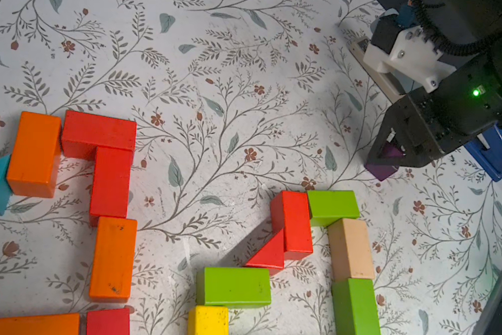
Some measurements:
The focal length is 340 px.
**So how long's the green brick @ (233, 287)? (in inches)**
2.5 inches.

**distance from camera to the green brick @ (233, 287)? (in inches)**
11.2 inches.

